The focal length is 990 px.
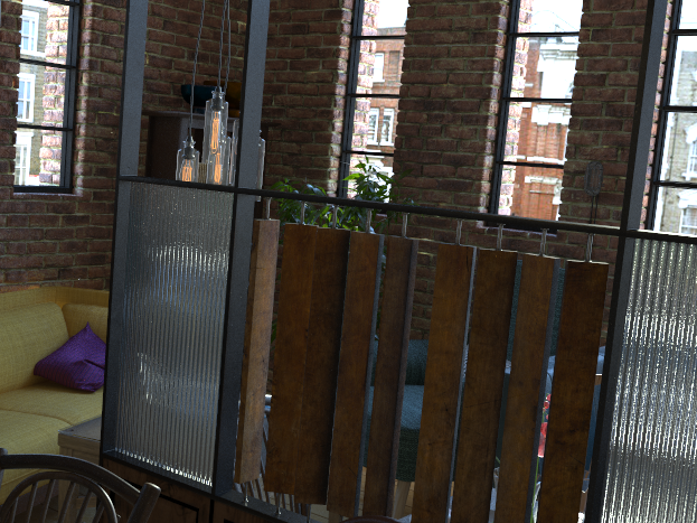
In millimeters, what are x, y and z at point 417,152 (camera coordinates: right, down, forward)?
(348, -554, 5095)

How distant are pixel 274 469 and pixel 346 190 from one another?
380 cm

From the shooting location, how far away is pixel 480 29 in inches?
192

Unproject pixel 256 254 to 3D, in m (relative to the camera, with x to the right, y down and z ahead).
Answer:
(-0.17, -0.01, 1.80)

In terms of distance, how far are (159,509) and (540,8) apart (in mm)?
3583

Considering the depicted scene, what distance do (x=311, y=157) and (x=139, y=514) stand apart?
394cm

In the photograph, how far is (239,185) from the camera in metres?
1.84

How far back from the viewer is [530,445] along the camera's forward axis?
1.52m

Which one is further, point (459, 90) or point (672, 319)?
point (459, 90)

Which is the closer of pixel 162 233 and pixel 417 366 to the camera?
pixel 162 233

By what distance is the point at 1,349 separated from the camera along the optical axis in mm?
4144

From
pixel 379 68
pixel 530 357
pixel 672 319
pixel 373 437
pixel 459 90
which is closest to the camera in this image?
pixel 672 319

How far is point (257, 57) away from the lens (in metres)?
1.83

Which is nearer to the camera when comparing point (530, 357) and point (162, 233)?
point (530, 357)

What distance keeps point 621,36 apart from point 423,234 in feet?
4.36

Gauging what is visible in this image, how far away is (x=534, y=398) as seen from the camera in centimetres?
152

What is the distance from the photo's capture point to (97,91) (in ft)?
16.1

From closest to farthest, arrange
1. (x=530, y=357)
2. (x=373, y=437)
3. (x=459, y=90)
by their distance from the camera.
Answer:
(x=530, y=357), (x=373, y=437), (x=459, y=90)

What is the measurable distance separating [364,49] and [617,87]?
148 cm

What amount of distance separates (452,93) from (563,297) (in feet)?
11.8

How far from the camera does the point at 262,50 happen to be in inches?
72.3

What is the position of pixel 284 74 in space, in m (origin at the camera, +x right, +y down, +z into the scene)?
(-0.37, -1.06, 5.57)

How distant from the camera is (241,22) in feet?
18.7
